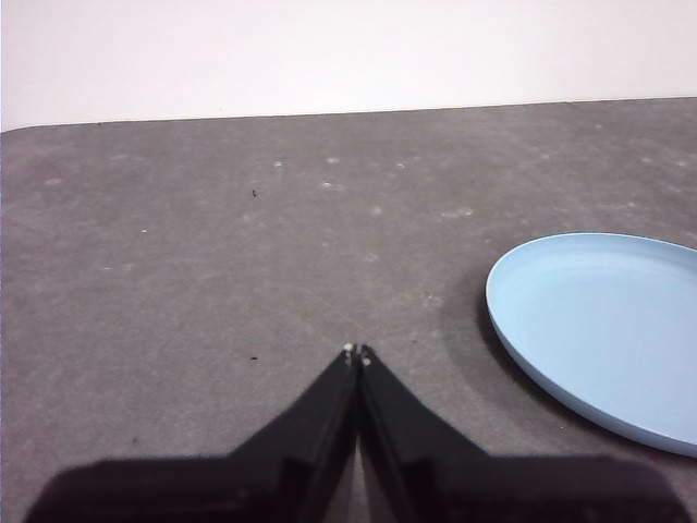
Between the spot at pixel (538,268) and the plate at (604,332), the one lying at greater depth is the spot at pixel (538,268).
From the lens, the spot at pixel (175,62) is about 687 mm away.
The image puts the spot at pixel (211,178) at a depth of 545 mm.
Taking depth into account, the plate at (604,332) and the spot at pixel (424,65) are 552 mm apart.
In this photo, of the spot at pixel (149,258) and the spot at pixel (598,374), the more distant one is the spot at pixel (149,258).
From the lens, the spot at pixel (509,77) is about 786 mm away.
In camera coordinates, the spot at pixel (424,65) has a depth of 752 mm.
